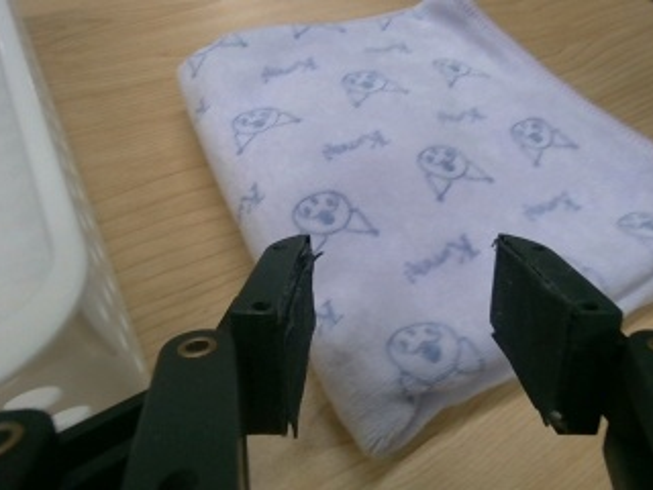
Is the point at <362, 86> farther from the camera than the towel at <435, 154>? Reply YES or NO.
YES

